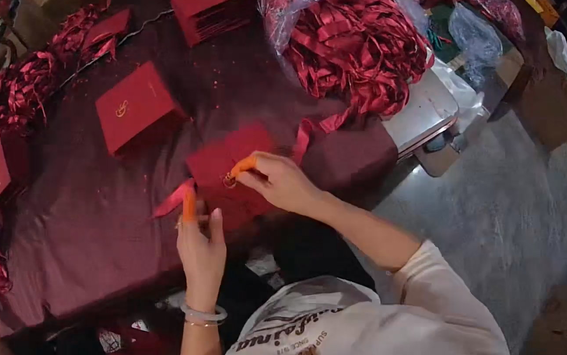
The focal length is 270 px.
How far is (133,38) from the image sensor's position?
53.3 centimetres

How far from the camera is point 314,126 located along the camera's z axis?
1.478ft

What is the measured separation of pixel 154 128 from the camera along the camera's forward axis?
1.483 ft

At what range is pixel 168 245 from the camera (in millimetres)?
394

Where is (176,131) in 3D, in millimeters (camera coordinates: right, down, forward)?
(-191, -84, 450)

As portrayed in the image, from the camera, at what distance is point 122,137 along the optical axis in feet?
1.314

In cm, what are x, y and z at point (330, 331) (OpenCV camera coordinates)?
(5.8, 17.0, 26.2)

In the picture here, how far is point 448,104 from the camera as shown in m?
0.468

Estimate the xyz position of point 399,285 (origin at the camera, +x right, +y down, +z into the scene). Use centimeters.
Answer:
(18.2, 16.1, 36.1)

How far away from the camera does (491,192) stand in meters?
1.228

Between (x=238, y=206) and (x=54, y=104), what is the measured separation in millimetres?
569

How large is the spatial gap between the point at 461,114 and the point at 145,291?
1621mm

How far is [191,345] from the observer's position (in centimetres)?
31.3

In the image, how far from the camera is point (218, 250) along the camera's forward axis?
13.10 inches
